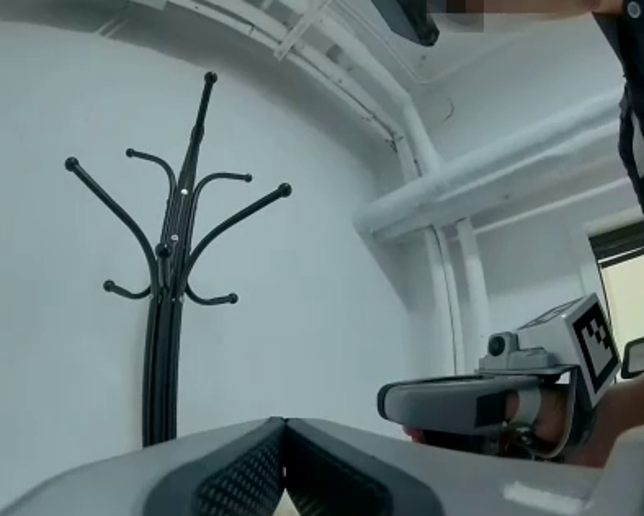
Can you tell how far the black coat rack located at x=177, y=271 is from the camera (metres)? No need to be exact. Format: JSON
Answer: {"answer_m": 0.35}
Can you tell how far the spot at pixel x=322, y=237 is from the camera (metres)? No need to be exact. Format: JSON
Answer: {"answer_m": 1.28}
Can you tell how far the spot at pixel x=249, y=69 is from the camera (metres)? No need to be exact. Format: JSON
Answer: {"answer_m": 1.38}
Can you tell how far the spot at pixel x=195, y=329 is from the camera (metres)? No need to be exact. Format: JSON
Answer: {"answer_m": 0.69}
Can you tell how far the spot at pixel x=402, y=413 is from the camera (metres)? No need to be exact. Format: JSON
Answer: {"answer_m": 0.14}
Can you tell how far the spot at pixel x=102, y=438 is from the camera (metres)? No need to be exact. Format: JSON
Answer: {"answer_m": 0.38}
